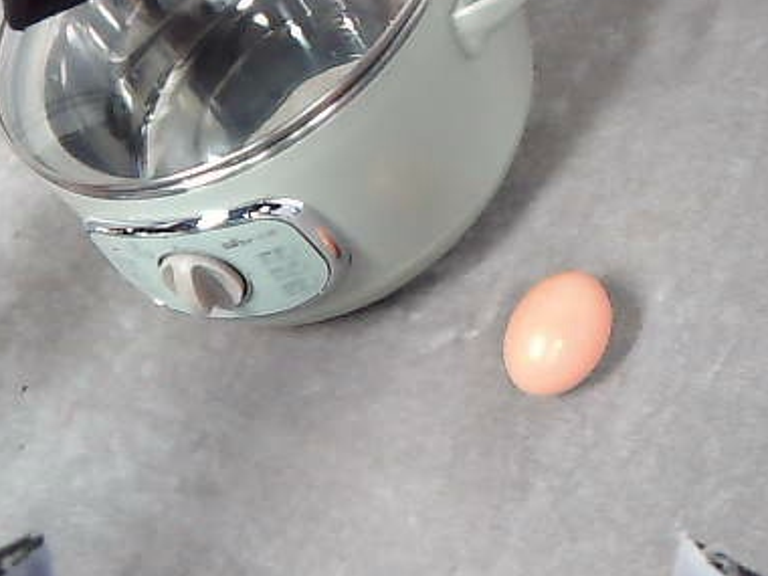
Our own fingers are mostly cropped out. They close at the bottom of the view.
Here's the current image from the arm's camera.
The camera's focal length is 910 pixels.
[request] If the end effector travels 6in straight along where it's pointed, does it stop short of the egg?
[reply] yep
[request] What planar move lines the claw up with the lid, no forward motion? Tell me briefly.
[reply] Adjust 4.0in left and 2.1in up.
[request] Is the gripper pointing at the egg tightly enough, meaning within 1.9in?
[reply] nope
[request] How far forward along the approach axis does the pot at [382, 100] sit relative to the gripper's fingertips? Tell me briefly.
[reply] 10.3in more.
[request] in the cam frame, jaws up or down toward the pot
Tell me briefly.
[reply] Nudge it up.
